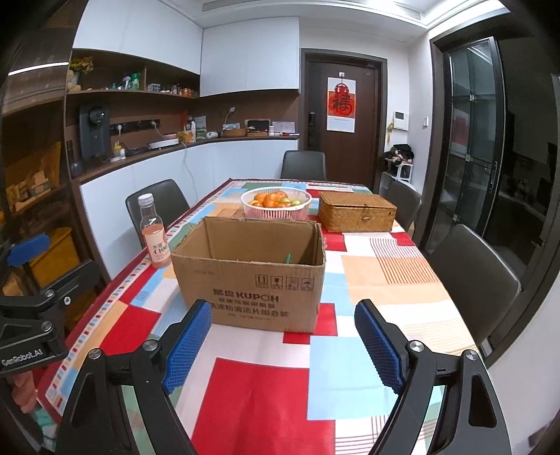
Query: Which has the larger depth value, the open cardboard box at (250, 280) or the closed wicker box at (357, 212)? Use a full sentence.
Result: For the open cardboard box at (250, 280) versus the closed wicker box at (357, 212), the deeper object is the closed wicker box.
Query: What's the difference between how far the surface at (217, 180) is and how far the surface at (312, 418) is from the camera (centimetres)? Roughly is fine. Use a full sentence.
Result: The extra depth of the surface at (217, 180) over the surface at (312, 418) is 196 centimeters.
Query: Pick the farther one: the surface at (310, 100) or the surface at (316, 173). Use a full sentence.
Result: Between the surface at (310, 100) and the surface at (316, 173), the object deeper in the scene is the surface at (310, 100).
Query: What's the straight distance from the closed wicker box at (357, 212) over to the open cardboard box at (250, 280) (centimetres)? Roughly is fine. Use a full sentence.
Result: The closed wicker box at (357, 212) and the open cardboard box at (250, 280) are 48 centimeters apart.
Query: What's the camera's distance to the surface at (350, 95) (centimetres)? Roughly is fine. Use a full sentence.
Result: The range from the camera to the surface at (350, 95) is 198 centimeters.
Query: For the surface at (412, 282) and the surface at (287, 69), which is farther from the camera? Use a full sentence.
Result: Comparing the surface at (287, 69) and the surface at (412, 282), the more distant object is the surface at (287, 69).
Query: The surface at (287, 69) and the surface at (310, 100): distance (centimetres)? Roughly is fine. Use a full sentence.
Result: Measured point to point, the surface at (287, 69) and the surface at (310, 100) are 59 centimeters apart.
